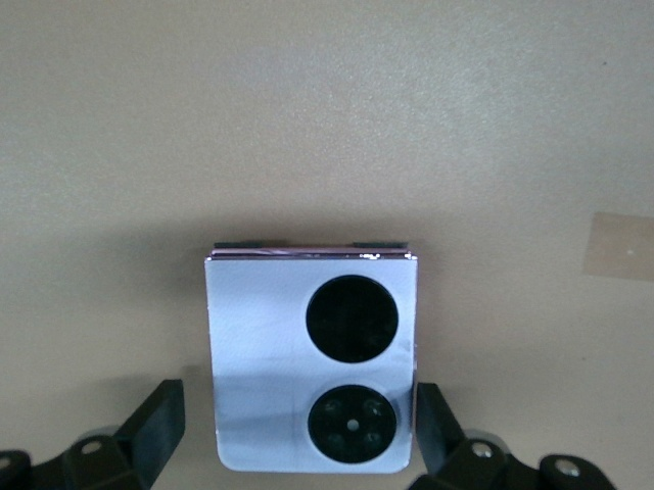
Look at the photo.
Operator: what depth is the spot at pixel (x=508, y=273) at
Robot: Somewhere near 15.0 cm.
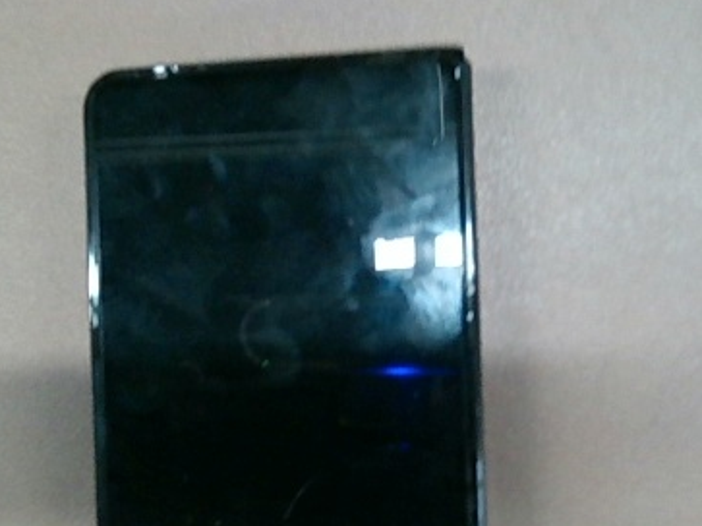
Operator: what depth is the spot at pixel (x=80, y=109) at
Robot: Somewhere near 15.4 cm.
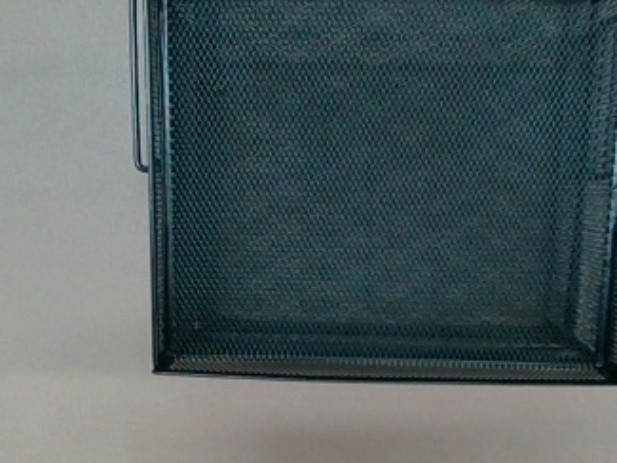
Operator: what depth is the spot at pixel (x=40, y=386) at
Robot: Somewhere near 54.2 cm.
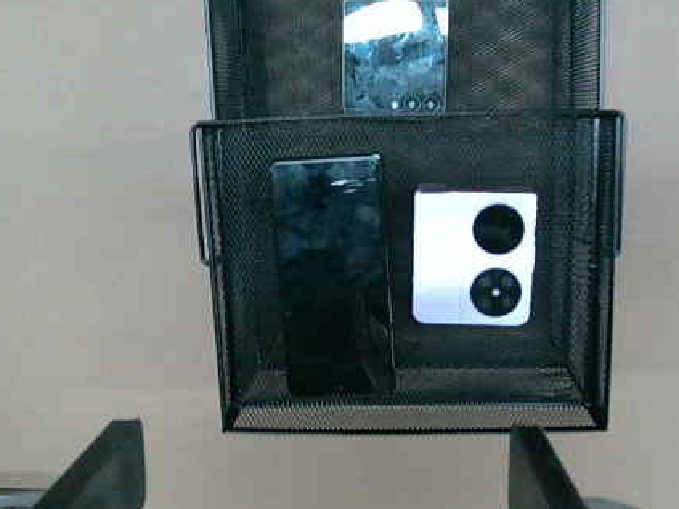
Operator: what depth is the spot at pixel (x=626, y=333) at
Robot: Somewhere near 52.8 cm.
